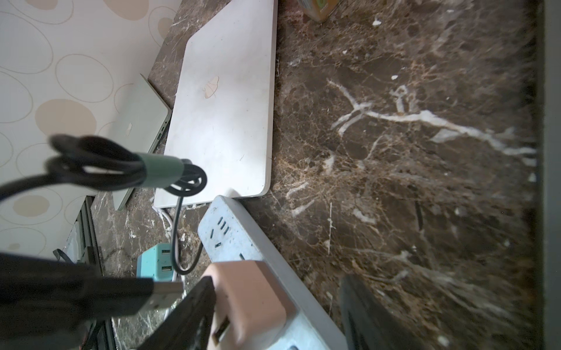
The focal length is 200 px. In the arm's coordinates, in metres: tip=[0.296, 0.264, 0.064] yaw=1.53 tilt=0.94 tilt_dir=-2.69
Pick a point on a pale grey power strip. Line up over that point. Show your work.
Pale grey power strip: pixel (234, 239)
Going straight down, the gripper lands at: (324, 272)
Error right in the image ≈ -0.067 m
Error up in the image ≈ 0.021 m
Image right, in the arm's axes = (cos(yaw), sin(yaw)) = (cos(1.53), sin(1.53)) = (0.041, 0.999)
Image up, in the arm's axes = (-sin(yaw), cos(yaw)) = (-0.999, 0.041)
Move = error right * image right + error up * image up = -0.067 * (0.041, 0.999) + 0.021 * (-0.999, 0.041) = (-0.024, -0.066) m
Target = tip + move = (0.296, 0.264) + (-0.024, -0.066) = (0.272, 0.198) m
Length of the move = sqrt((-0.024)^2 + (-0.066)^2) = 0.070 m
Lined up before the move (within 0.02 m)? 0.070 >= 0.02, so no
